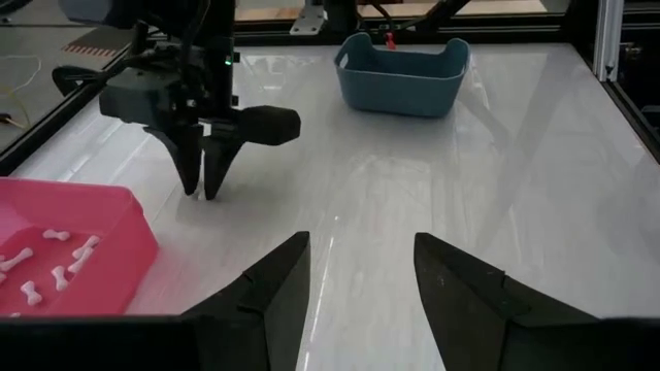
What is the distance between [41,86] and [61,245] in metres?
2.83

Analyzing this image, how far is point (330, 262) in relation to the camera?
286mm

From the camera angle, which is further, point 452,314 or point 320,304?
point 320,304

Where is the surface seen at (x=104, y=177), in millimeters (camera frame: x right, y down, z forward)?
(-264, -13, 382)

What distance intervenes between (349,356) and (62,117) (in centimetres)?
50.0

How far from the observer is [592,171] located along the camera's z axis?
1.086 ft

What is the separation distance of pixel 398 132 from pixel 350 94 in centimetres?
7.7

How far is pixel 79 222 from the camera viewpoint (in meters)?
0.32

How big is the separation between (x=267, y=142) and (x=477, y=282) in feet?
0.79

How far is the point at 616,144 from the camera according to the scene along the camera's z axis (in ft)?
1.16

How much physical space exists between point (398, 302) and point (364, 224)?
7.9 centimetres

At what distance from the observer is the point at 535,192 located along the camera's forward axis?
0.32 m

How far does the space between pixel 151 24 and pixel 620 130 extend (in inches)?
18.67

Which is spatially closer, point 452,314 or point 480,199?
point 452,314

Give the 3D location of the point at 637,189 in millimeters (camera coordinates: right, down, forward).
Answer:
(288, 0, 312)

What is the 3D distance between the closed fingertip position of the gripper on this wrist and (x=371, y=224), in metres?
0.20

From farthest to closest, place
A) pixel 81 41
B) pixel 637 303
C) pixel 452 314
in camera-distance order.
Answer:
1. pixel 81 41
2. pixel 637 303
3. pixel 452 314

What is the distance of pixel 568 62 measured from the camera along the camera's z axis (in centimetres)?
46.8

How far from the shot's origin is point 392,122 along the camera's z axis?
408mm

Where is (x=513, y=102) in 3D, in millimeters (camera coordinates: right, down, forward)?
(226, -108, 416)

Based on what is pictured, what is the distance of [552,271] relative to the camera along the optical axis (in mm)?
265

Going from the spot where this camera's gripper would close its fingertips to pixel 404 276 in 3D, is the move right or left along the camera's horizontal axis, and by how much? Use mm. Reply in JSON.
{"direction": "right", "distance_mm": 48}

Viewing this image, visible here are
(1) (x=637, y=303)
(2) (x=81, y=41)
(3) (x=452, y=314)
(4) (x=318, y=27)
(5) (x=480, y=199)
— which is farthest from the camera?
(2) (x=81, y=41)

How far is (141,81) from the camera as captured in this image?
25.3 cm

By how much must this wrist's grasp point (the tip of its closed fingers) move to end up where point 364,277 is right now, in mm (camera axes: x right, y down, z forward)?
(16, 54, 164)

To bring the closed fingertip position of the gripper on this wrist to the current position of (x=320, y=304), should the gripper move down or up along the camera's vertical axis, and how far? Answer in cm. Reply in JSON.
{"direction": "down", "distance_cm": 7.2}

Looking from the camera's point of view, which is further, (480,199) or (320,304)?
(480,199)
